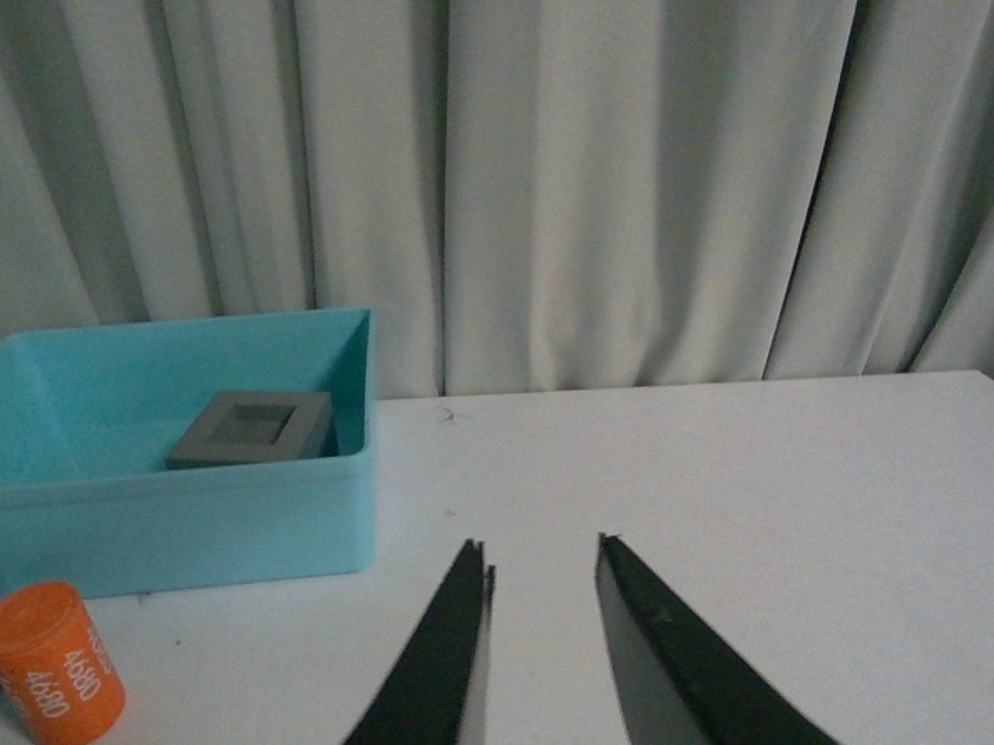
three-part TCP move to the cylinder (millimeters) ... 205 to the left, 199 down and 135 forward
